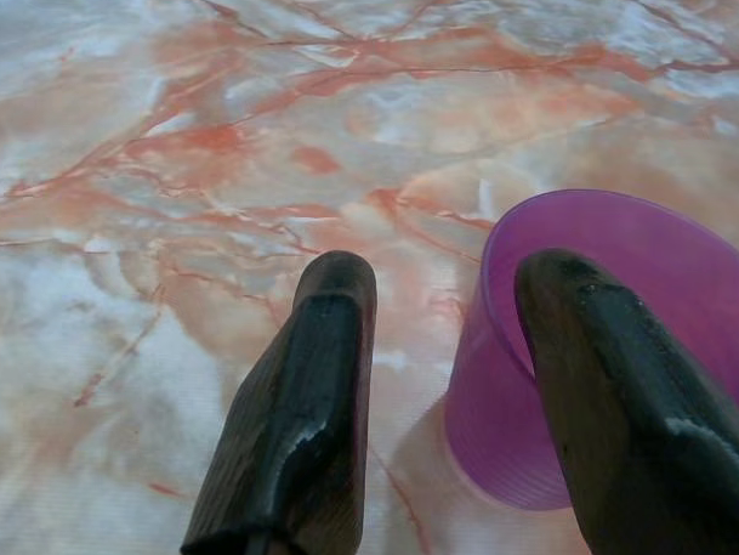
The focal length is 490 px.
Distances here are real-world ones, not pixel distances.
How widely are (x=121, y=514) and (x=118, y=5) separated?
1.156ft

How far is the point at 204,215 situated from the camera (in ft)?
0.760

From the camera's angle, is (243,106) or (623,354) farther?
(243,106)

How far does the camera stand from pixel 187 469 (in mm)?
160

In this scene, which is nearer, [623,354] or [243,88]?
[623,354]

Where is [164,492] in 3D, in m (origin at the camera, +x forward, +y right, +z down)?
(0.155, -0.064, 0.067)

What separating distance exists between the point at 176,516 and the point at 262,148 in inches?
7.24

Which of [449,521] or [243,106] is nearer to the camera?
[449,521]

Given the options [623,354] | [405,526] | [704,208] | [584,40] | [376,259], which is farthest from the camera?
[584,40]

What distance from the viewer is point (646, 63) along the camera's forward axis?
38.5cm

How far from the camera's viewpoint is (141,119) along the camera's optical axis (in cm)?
27.4

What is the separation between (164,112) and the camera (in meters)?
0.280

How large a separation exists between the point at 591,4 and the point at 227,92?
0.361 metres

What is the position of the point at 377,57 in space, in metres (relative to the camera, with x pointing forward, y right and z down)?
(0.345, 0.006, -0.154)

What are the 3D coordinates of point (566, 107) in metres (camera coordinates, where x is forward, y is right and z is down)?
(0.327, 0.132, -0.114)

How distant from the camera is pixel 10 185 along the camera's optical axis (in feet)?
0.759

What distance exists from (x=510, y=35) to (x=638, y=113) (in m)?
0.122

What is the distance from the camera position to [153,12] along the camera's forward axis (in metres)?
0.352

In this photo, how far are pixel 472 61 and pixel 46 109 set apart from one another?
0.274 m

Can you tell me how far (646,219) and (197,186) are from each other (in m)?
0.197

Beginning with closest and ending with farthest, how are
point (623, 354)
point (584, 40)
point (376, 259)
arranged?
point (623, 354), point (376, 259), point (584, 40)

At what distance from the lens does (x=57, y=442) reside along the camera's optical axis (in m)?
0.161

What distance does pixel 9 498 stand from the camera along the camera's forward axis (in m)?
0.150
